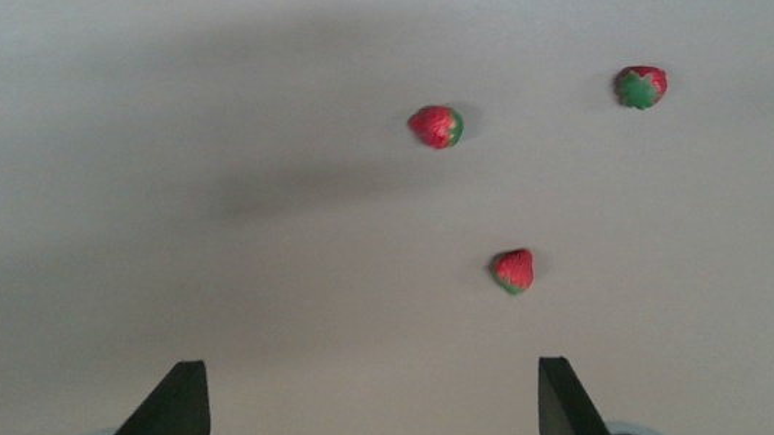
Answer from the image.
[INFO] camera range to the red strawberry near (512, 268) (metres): 0.448
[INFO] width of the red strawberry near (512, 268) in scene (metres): 0.031
